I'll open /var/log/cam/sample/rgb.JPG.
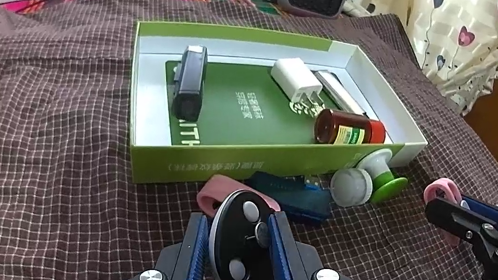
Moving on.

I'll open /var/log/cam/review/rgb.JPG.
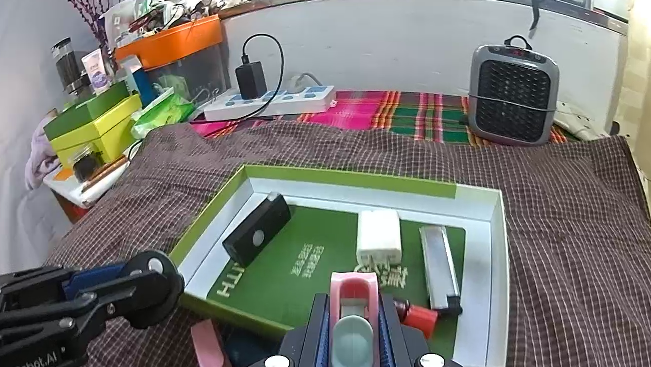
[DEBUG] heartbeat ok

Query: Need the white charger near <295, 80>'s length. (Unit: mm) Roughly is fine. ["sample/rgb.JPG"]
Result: 51 millimeters.
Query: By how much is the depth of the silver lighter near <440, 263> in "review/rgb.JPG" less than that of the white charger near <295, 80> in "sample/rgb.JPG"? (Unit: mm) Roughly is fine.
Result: 38 millimeters.
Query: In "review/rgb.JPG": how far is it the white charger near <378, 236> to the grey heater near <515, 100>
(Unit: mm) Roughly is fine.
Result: 262 millimeters.
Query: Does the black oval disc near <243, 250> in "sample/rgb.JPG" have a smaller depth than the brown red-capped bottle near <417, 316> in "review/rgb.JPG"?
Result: Yes.
